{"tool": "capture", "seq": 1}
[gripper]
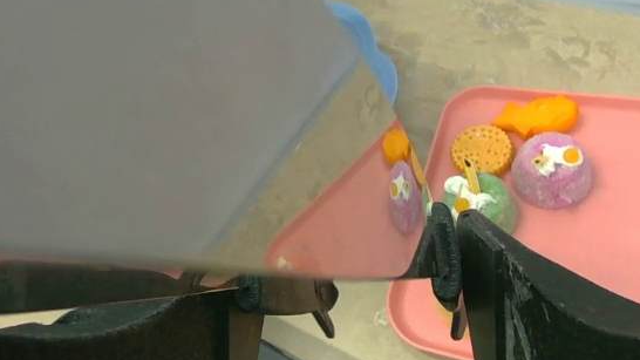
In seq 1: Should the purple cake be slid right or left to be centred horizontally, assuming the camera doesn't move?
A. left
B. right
A. left

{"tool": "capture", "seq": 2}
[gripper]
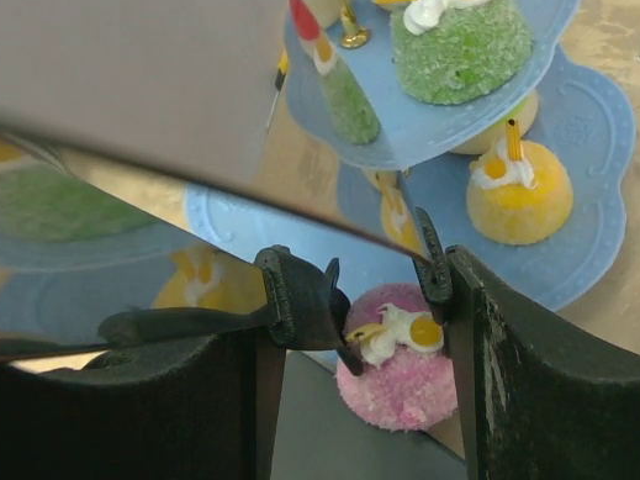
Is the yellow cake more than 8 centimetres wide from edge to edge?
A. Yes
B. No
B. No

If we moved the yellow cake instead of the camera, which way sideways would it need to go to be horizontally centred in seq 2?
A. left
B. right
A. left

